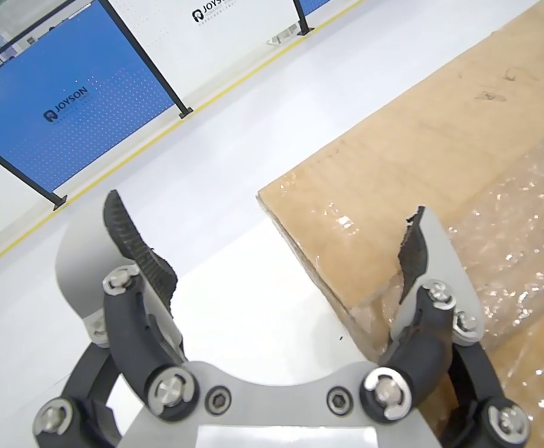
Which is farther from the spot the photo was taken from, the spot at pixel x=41, y=261 or the spot at pixel x=203, y=300? Answer: the spot at pixel x=41, y=261
For this image, determine the depth of the spot at pixel x=55, y=438. Answer: around 0.07 meters
Estimate the depth separation of the spot at pixel x=163, y=32 relative to the spot at pixel x=184, y=195. Answer: around 0.46 meters
Quick one: depth of the spot at pixel x=470, y=119? Answer: around 0.15 meters
Under 4 meters from the camera, the spot at pixel x=331, y=106? Answer: yep
